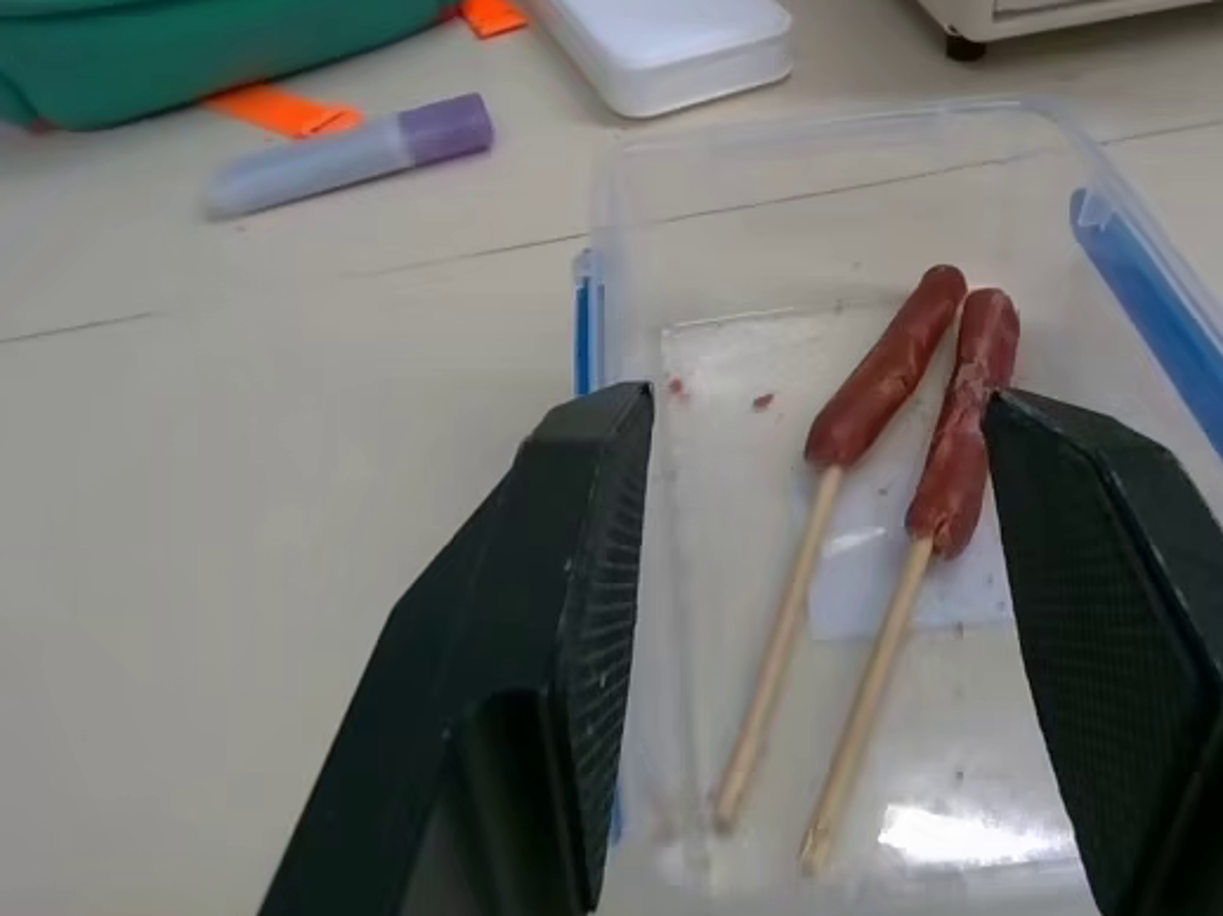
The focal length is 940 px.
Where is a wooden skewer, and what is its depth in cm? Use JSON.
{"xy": [900, 614], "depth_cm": 21.7}
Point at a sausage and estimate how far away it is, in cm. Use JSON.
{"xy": [893, 367], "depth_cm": 26.2}
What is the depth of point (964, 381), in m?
0.253
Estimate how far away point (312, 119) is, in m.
0.434
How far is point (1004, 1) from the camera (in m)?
0.371
